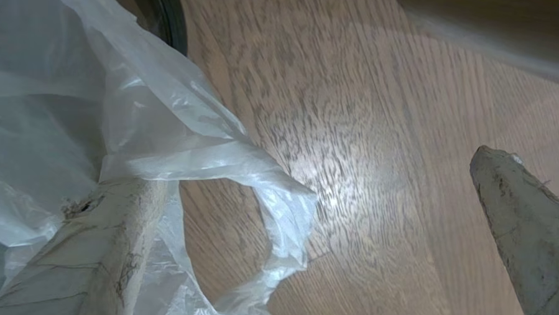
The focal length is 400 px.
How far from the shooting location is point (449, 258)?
0.616 metres

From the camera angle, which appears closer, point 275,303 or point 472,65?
point 472,65

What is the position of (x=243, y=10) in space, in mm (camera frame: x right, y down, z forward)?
(-36, -146, 408)

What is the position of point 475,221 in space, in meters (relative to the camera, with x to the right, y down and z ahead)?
(0.296, 0.098, 0.589)

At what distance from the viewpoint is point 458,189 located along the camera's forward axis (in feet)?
1.831

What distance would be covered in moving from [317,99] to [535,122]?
310mm

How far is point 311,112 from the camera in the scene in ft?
1.538

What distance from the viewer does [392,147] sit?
0.509m

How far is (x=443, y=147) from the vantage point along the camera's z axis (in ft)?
1.717

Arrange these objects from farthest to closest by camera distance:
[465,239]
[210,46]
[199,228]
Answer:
[465,239] > [199,228] > [210,46]

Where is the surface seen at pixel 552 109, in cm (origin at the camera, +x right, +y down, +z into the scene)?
(36.6, -6.4, 52.7)

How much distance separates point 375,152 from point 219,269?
26.2cm

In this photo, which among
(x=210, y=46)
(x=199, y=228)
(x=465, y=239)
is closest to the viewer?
(x=210, y=46)

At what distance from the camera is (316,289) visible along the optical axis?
593 millimetres

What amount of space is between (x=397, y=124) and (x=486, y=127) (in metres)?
0.129

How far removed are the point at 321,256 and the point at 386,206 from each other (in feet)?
0.384

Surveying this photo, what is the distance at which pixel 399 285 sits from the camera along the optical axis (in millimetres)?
621

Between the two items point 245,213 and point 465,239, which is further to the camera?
point 465,239

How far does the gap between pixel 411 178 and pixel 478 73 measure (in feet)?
0.505

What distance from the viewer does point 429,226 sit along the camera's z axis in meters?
0.578

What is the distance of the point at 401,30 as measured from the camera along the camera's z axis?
17.46 inches

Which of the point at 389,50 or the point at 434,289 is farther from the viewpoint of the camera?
the point at 434,289

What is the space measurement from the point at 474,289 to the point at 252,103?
50.5 centimetres
